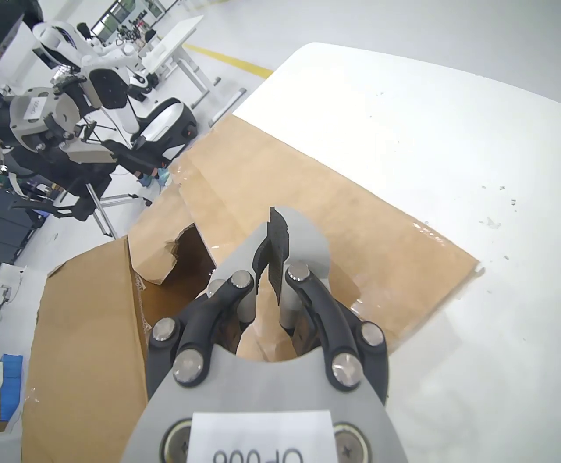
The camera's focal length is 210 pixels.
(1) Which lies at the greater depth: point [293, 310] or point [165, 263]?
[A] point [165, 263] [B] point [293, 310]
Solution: A
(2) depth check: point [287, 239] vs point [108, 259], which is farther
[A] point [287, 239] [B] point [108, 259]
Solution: B
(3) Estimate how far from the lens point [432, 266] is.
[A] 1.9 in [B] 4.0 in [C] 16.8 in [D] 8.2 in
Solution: B
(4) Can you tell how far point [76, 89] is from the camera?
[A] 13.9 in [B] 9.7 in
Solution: B
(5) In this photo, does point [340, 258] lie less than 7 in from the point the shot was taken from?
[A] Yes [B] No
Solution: A
